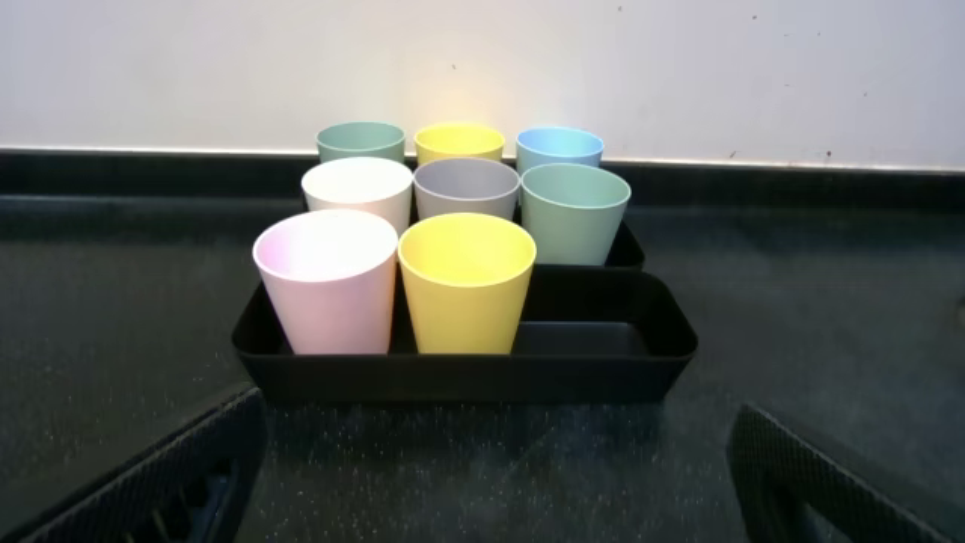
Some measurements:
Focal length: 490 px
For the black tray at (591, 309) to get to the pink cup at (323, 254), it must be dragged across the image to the left.
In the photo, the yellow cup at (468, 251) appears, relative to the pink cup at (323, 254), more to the right.
